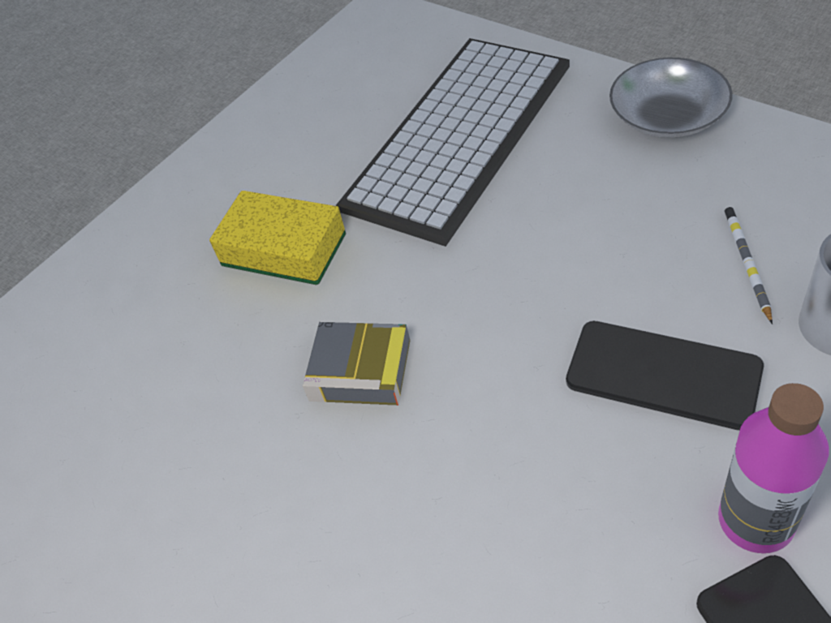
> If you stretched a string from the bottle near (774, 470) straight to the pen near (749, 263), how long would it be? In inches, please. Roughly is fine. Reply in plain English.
12 in
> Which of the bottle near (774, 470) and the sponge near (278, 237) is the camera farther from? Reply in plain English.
The sponge, it's more distant.
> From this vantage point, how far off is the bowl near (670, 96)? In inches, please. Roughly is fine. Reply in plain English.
That's 38 in.
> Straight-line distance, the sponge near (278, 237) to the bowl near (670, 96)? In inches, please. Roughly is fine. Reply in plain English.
~18 in
